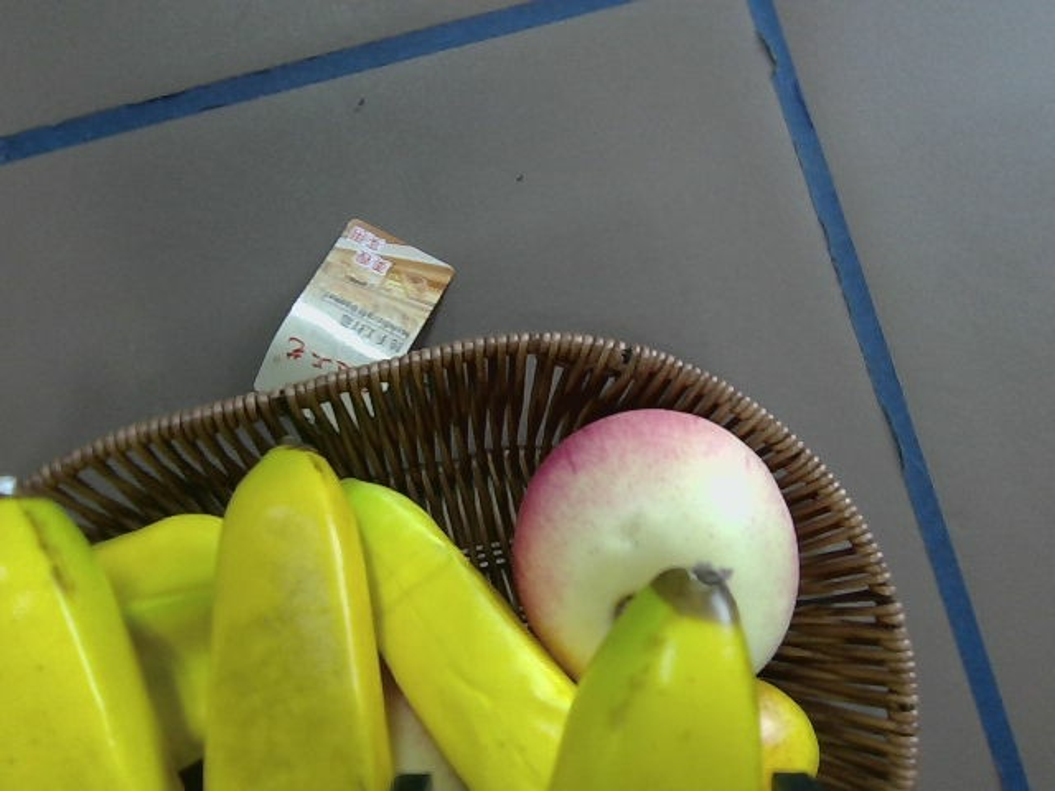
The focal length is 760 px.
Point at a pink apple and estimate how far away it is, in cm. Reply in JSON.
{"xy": [650, 490], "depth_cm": 19.6}
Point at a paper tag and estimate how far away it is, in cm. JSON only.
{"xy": [375, 289], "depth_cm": 27.3}
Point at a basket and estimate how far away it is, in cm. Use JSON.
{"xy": [452, 424], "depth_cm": 25.1}
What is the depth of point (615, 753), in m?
0.126
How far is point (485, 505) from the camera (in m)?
0.257
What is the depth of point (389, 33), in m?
0.285
